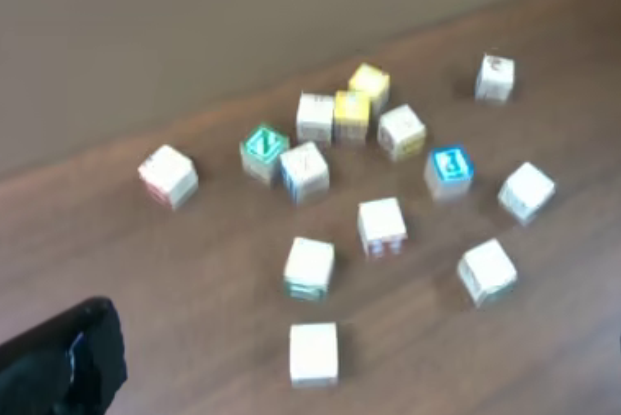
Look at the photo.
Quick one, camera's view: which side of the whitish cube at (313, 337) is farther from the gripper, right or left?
left

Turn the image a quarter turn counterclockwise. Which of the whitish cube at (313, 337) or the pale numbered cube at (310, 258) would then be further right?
the whitish cube

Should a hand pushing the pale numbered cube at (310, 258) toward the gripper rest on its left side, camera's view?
yes

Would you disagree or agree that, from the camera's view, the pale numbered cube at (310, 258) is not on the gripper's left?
disagree

